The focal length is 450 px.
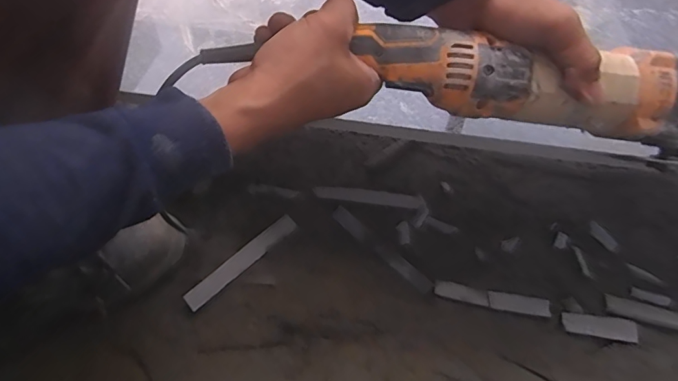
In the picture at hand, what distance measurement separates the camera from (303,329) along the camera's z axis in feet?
1.861

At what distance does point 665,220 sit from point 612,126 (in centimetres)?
37.8

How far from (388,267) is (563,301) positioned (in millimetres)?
204

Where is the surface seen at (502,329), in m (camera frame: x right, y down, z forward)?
(0.187, 0.159, 0.563)

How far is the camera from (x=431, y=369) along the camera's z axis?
0.541 m

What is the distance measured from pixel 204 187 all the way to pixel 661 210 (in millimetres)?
651

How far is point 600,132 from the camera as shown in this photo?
1.295 feet

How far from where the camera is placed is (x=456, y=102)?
36.1cm

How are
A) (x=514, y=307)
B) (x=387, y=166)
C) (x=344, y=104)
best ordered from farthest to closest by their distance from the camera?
(x=387, y=166) > (x=514, y=307) > (x=344, y=104)

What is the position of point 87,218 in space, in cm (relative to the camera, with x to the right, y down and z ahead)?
(-14.0, 1.6, 24.0)

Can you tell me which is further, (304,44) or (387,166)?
(387,166)

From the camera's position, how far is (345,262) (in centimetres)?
60.8

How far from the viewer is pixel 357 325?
22.52 inches

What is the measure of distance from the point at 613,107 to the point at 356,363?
0.372 metres

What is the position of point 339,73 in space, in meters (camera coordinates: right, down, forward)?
(0.000, -0.083, 0.316)

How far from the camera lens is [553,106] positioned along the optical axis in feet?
1.206

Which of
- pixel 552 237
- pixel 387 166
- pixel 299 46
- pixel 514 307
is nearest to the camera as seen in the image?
pixel 299 46

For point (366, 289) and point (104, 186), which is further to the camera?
point (366, 289)

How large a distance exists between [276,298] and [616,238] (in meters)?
0.452

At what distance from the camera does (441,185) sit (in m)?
0.693

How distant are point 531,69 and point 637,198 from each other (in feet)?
1.500

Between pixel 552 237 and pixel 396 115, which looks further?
pixel 552 237

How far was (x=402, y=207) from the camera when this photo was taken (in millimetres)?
657
